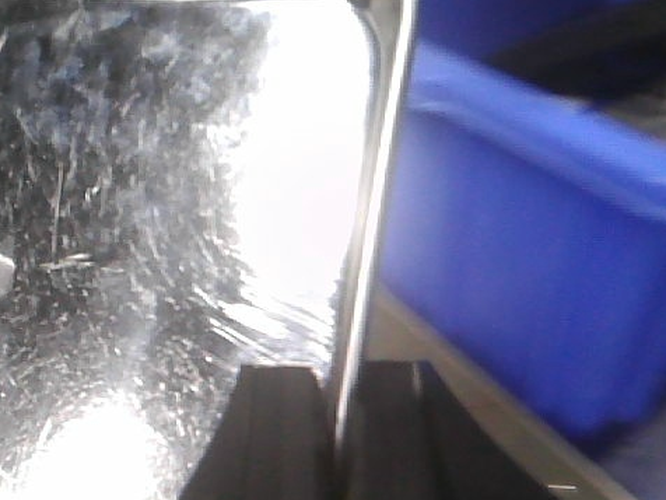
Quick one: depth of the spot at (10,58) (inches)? Somewhere near 6.4 in.
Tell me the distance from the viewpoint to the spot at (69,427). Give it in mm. Somewhere near 150 mm.
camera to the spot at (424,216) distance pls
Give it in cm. The camera is 33.8 cm from the spot at (424,216).
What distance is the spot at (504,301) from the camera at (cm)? I'd estimate 32.1 cm.
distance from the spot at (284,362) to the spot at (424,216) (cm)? approx 20.5 cm
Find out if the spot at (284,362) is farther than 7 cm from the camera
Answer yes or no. Yes.
